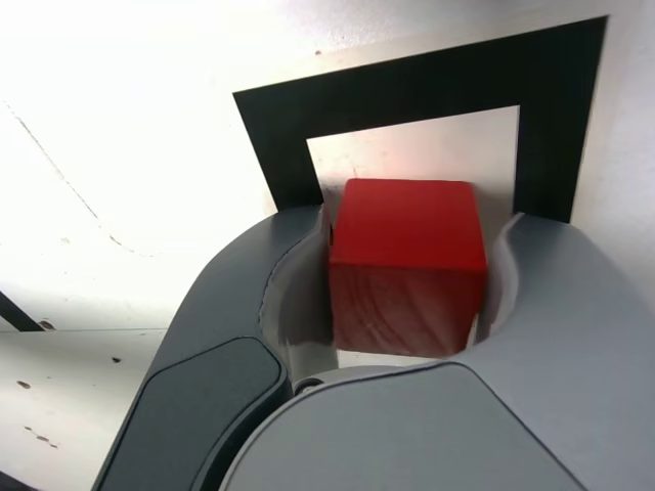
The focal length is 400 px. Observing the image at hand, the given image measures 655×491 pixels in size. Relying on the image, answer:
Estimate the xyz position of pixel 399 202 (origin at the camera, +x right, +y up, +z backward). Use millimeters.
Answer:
(22, 13, -119)

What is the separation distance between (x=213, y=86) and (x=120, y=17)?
0.029 metres

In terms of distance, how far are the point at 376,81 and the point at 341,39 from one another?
0.047 ft

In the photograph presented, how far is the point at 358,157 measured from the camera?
0.126 meters

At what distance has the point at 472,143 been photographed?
11.7 cm

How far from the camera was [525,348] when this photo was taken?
63mm

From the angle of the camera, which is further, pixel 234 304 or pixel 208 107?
pixel 208 107

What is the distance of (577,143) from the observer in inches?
4.43

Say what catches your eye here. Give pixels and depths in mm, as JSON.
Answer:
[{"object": "red cube", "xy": [408, 261], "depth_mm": 102}]

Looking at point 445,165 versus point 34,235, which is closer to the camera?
point 445,165

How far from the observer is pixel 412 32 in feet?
0.329

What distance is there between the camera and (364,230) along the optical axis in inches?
4.38

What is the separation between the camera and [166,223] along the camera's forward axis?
158 millimetres

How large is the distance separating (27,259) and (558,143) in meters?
0.224

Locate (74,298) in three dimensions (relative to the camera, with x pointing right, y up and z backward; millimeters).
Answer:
(-129, -27, -204)

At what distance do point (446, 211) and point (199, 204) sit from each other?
8.9 centimetres

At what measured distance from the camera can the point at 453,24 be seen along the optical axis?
98 mm
